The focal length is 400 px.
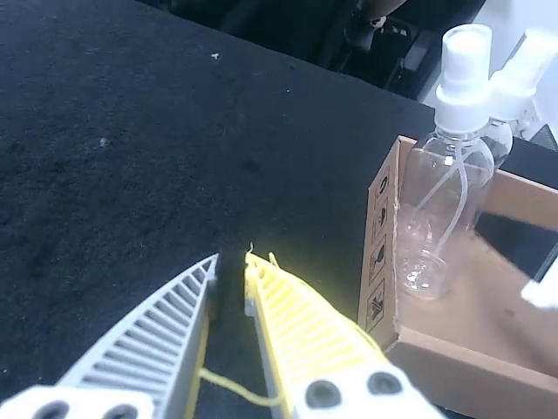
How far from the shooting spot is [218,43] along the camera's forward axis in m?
0.408

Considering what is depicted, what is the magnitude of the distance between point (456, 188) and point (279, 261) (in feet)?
0.354

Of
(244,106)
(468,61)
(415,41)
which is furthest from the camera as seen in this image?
(415,41)

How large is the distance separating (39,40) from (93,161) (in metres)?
0.159

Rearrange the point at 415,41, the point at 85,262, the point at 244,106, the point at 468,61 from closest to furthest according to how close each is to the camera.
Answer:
the point at 468,61 < the point at 85,262 < the point at 244,106 < the point at 415,41

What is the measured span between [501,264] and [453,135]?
5.66 inches

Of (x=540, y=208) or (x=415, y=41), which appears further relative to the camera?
(x=415, y=41)

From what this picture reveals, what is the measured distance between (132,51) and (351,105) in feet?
0.694

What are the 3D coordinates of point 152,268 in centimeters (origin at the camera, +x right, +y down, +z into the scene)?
(-6.6, 3.6, 22.3)

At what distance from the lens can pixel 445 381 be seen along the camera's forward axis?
0.592 feet

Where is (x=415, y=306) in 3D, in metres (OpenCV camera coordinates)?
(0.090, 0.063, 0.245)

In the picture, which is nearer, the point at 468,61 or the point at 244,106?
the point at 468,61

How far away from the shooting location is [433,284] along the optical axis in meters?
0.245

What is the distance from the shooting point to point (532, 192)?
0.255 m

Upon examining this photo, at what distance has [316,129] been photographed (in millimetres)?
346

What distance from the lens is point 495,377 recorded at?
0.548 ft

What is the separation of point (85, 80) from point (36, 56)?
5.0cm

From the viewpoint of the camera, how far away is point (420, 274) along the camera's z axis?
0.242 metres

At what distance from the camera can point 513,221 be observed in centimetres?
27.4

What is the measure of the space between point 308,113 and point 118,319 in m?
0.240

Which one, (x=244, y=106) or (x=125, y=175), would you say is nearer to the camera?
(x=125, y=175)

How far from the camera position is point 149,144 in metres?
0.289

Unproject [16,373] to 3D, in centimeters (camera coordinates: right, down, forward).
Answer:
(-11.2, 7.4, 17.4)
